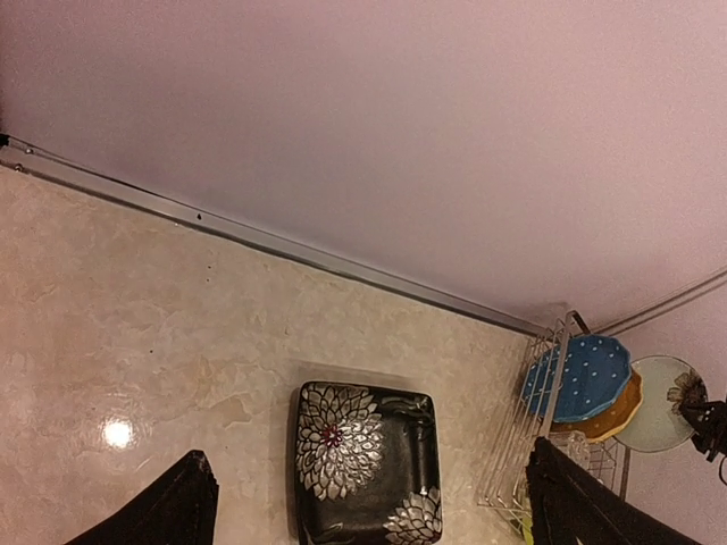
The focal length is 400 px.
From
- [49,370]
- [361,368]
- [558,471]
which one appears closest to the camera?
[558,471]

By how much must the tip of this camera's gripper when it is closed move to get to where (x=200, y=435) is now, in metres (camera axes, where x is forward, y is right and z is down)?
(0.242, -0.156, 0.102)

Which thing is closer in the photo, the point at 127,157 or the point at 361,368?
the point at 127,157

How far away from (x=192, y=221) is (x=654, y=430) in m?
0.738

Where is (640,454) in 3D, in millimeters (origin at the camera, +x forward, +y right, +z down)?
(684, 614, 404)

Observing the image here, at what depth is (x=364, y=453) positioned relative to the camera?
1.385 feet

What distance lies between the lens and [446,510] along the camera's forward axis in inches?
18.04

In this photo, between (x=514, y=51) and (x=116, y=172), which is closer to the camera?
(x=514, y=51)

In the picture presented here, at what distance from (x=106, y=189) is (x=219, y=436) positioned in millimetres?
297

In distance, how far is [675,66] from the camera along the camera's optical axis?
0.271 meters

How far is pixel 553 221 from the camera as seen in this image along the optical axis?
1.620 feet

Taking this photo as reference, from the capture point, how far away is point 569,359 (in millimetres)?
617

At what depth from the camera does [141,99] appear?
1.037ft

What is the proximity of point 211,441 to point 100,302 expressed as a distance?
0.171 m

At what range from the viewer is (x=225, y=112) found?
0.342m

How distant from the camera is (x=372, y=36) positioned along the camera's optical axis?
282mm

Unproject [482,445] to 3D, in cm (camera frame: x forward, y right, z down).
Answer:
(54.6, 17.6, 25.7)

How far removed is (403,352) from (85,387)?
39.0 cm

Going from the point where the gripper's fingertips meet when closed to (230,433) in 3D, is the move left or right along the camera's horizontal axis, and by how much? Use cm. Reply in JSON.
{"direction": "left", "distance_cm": 13.2}

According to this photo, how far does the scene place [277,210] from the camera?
0.473 metres

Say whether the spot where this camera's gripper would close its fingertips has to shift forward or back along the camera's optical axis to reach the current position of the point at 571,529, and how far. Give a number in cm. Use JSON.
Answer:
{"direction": "back", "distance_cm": 2.5}

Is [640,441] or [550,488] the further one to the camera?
[640,441]

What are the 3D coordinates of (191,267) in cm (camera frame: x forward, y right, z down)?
(40.6, -18.7, -0.7)

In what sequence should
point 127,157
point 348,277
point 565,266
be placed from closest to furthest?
point 127,157 < point 348,277 < point 565,266

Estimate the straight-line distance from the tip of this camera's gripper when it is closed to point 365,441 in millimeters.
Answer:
363

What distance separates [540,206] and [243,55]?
1.239 feet

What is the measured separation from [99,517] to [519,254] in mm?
603
